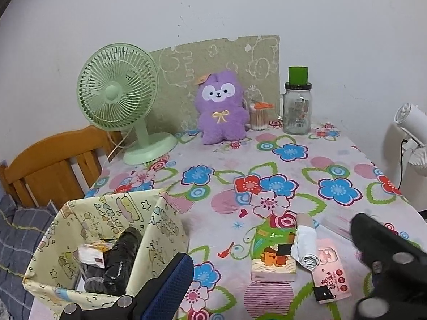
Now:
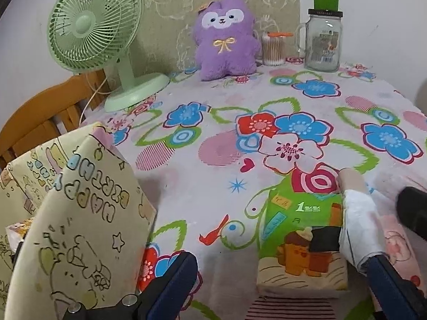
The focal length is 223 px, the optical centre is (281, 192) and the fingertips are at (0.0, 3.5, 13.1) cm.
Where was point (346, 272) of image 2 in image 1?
[295, 265]
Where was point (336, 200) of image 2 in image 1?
[292, 231]
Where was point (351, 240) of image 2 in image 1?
[299, 250]
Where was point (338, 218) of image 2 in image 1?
[292, 240]
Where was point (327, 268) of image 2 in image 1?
[285, 263]
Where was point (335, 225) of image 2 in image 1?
[290, 243]
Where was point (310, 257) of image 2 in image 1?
[277, 258]
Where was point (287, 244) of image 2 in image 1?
[265, 252]
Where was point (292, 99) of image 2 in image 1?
[272, 164]
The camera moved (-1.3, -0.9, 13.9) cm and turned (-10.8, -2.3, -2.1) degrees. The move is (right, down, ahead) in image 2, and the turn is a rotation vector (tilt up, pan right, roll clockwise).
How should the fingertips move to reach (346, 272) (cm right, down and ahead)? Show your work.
In image 1: (295, 265)
Lens distortion: small
With the camera's turn undone = (295, 265) rotated by (10.8, 2.3, 2.1) degrees = (301, 221)
Shift in y = 221 - 272 = -51 px
Pixels from centre = 221 - 192 = 29 px
Depth = (focal length * move down - pixels from centre * move ahead) / shift = (223 * (-0.9) - 29 * 13.9) / (-51) = (-200.7 - 403.1) / (-51) = -603.8 / (-51) = 11.8 cm
Right of the camera ~ 3.8 cm
Down from the camera ~ 4.6 cm
Offset = (right, down, depth) - fingertips = (3.8, 4.6, 11.8) - (0.0, 3.5, 13.1) = (3.8, 1.1, -1.3) cm
Between the fingers? maybe
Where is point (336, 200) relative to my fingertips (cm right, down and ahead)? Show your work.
In image 1: (292, 231)
Lens distortion: small
With the camera's turn undone = (292, 231) rotated by (10.8, 2.3, 2.1) degrees = (300, 189)
Shift in x = 300 - 336 = -36 px
Pixels from centre = 300 - 281 = 19 px
Depth = (focal length * move right - pixels from centre * move ahead) / shift = (223 * (-1.3) - 19 * 13.9) / (-36) = (-289.9 - 264.1) / (-36) = -554 / (-36) = 15.4 cm
Right of the camera = (x - centre x) * depth / focal length = (336 - 281) * 15.4 / 223 = 3.8 cm
Down from the camera = (y - centre y) * depth / focal length = (200 - 192) * 15.4 / 223 = 0.6 cm
Offset = (right, down, depth) - fingertips = (3.8, 0.6, 15.4) - (0.0, 3.5, 13.1) = (3.8, -2.9, 2.3) cm
Between the fingers? no
